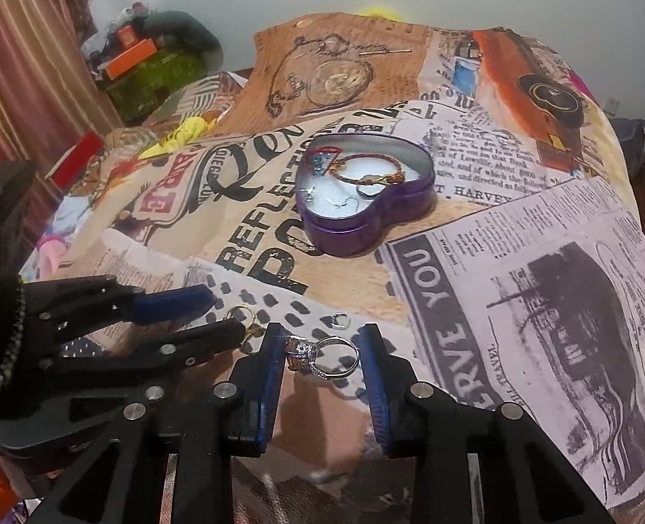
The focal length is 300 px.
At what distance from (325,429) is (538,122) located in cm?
56.0

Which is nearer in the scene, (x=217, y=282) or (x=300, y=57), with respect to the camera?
(x=217, y=282)

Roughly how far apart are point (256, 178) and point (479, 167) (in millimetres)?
195

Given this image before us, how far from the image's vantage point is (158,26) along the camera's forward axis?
3.291ft

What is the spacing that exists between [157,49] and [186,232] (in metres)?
1.51

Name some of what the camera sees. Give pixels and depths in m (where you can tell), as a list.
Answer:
- silver stone ring (323, 356)
- orange box (133, 57): 1.009 m
- curtain (1, 83)

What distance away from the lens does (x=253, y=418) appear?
0.07 metres

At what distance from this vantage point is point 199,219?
0.25 m

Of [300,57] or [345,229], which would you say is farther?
[300,57]

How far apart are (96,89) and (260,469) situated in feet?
6.58

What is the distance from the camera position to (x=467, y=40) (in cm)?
51.9

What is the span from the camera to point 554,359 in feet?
0.40

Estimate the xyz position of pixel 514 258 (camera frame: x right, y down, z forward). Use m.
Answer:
(0.125, -0.002, 0.169)

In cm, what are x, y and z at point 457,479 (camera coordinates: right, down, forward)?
(2.8, 4.5, 4.6)

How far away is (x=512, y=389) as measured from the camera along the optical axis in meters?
0.12

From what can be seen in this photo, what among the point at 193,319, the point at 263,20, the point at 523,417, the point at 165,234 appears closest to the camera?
the point at 523,417

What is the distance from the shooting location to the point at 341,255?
0.20 metres

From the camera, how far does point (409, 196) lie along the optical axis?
0.627ft
